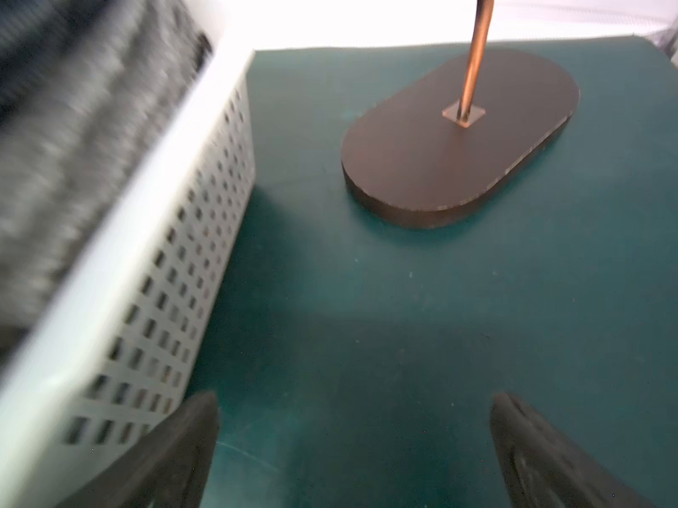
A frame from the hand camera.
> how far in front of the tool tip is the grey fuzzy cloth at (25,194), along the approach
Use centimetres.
1.1 cm.
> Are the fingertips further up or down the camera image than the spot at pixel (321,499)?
Up.
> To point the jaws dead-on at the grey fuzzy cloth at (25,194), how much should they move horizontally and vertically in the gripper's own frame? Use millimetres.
88 mm to the left, 67 mm up.
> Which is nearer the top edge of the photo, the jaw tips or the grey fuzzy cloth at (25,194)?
The grey fuzzy cloth at (25,194).
